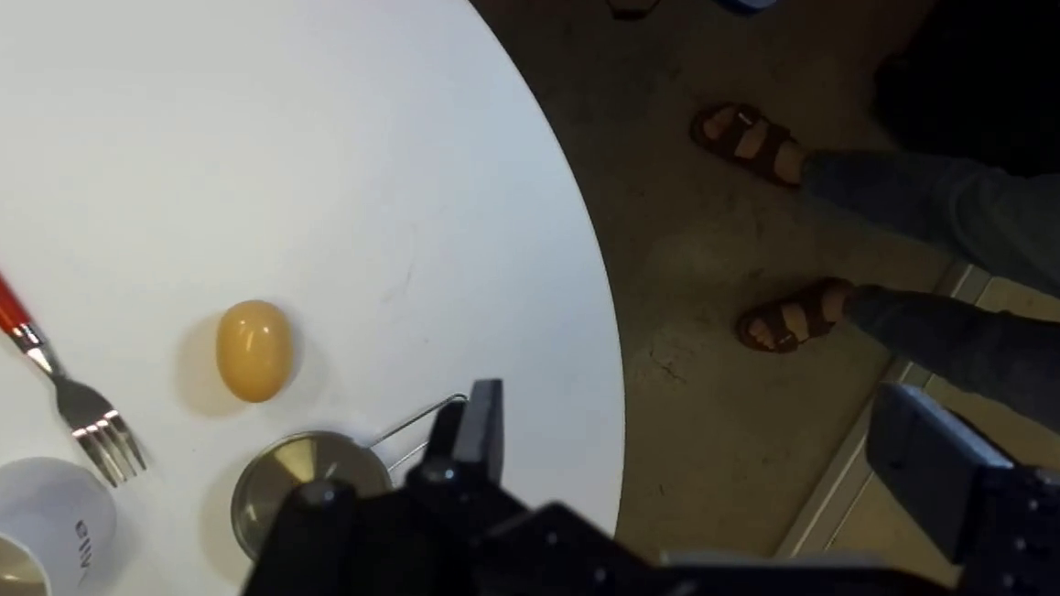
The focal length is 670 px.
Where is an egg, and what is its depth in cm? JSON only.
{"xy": [253, 337], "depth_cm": 38.5}
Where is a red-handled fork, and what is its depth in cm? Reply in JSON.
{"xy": [94, 422], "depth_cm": 40.7}
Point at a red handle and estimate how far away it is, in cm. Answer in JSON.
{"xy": [5, 312], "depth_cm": 38.2}
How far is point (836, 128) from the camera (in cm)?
132.2
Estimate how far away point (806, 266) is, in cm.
137.2
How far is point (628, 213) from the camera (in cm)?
125.8
